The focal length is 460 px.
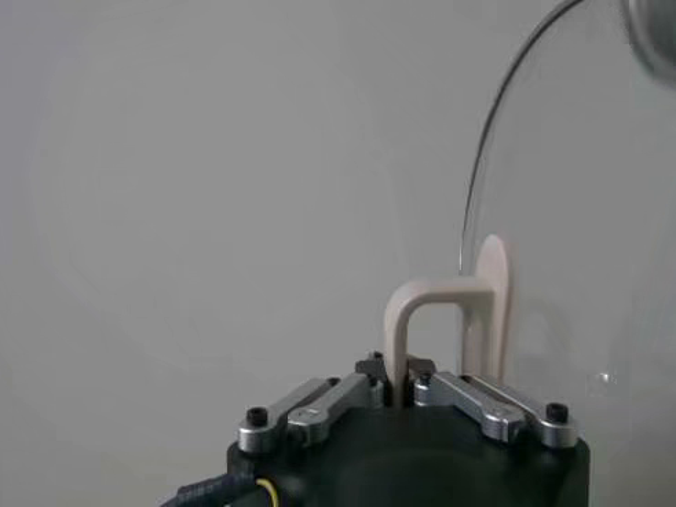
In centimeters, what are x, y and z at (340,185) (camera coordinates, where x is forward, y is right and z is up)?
(60.5, 0.5, 9.0)

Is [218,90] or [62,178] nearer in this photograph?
[218,90]

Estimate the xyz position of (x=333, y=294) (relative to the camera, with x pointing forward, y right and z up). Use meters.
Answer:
(0.663, -0.005, -0.059)

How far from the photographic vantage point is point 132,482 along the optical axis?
2.830ft

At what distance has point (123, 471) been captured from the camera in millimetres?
858

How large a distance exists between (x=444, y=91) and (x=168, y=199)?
402 millimetres

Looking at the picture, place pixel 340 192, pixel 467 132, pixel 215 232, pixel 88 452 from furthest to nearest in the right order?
pixel 88 452
pixel 215 232
pixel 340 192
pixel 467 132

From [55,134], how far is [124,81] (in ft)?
0.446

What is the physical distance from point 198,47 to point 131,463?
724 millimetres

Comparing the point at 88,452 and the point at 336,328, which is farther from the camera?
the point at 88,452

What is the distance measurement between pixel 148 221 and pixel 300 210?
0.230 m

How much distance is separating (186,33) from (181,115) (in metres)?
0.098

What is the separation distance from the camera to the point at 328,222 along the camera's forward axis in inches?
24.66

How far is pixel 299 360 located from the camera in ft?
2.347

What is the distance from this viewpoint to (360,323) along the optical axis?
0.672 meters

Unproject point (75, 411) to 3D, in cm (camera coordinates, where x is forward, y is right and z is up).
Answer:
(82.6, -46.6, -28.0)

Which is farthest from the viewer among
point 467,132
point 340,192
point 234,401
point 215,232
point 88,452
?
point 88,452

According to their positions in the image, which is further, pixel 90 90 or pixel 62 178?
pixel 62 178

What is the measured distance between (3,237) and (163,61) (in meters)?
0.393

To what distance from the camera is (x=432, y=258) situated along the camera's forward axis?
613 millimetres

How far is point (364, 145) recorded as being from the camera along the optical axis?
58.0 centimetres

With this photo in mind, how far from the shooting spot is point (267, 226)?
0.646m

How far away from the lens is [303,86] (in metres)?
0.568
